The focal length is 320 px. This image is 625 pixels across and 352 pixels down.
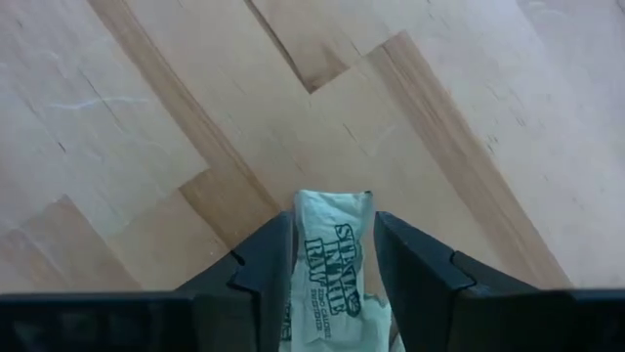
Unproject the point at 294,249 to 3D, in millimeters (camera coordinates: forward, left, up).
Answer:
(105, 5, -25)

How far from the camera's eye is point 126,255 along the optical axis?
0.108m

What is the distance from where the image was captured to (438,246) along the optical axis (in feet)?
0.260

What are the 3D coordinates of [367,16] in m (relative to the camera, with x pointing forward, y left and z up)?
(0.115, -0.021, 0.058)

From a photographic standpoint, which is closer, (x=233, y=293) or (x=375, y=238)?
(x=233, y=293)

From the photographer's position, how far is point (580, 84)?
4.89 inches

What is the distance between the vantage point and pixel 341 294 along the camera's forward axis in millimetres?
104

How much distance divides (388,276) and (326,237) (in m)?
0.023

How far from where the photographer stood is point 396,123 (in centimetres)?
11.7

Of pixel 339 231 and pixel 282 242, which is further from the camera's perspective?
pixel 339 231

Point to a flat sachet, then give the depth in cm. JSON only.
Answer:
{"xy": [332, 248], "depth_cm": 10.5}

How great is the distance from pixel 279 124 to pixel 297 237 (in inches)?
1.56

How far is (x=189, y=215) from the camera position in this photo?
110mm

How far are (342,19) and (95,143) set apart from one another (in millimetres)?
96

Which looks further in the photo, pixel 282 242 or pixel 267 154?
pixel 267 154

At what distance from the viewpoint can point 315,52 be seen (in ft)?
0.373

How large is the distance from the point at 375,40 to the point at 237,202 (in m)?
0.077

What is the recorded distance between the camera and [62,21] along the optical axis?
105 millimetres
